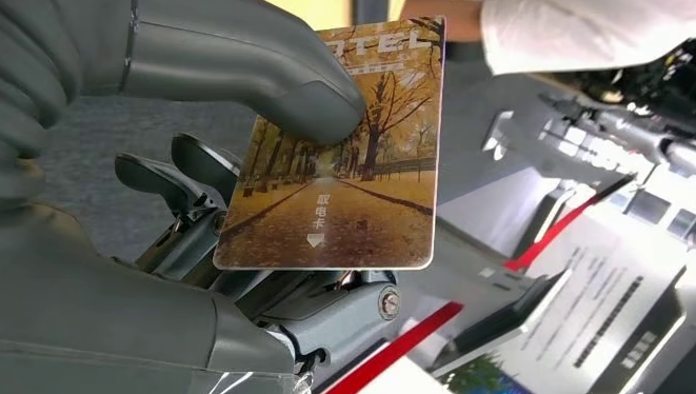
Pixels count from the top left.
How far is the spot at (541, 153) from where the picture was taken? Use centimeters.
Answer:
360.8 centimeters
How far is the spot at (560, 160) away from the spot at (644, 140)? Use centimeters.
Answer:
181.8 centimeters
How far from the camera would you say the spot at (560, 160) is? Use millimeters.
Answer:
3537 millimeters
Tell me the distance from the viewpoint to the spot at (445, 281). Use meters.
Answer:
1.390 meters
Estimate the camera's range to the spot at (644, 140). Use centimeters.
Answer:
178.2 centimeters
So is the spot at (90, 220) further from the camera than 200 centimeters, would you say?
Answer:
nope
